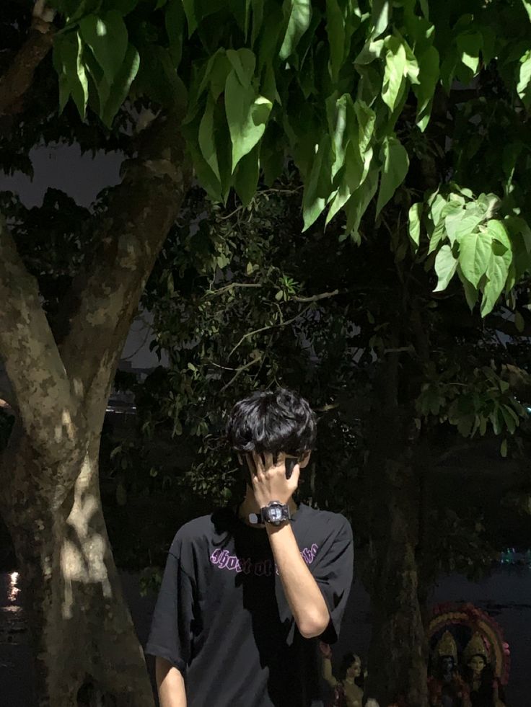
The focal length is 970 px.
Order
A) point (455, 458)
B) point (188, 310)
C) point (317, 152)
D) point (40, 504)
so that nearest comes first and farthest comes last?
1. point (317, 152)
2. point (40, 504)
3. point (188, 310)
4. point (455, 458)

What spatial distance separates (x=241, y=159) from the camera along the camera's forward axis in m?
1.27

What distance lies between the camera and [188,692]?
1.34m

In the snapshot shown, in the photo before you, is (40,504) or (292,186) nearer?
(40,504)

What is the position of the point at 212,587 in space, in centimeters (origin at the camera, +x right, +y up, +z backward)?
(-7, -32, -134)

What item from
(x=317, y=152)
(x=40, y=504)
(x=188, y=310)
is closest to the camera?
(x=317, y=152)

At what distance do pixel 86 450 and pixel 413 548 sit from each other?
184 centimetres

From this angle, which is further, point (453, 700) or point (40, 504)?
point (453, 700)

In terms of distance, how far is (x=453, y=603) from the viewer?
4254 millimetres

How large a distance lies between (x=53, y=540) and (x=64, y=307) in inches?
25.4

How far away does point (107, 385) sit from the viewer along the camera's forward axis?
110 inches

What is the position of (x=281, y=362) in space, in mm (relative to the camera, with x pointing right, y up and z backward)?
(66, -35, -3939)

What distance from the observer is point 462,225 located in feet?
4.76

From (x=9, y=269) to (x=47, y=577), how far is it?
857mm

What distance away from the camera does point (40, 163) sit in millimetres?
4109

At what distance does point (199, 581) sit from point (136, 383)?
260 centimetres

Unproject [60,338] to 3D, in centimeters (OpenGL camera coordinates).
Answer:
(-57, 4, -268)

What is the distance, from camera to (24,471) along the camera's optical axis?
2.51 metres

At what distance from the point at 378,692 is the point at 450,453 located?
102 cm

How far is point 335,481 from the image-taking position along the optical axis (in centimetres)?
409

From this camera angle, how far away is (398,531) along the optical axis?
13.0ft

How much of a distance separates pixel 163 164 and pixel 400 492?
1.82m
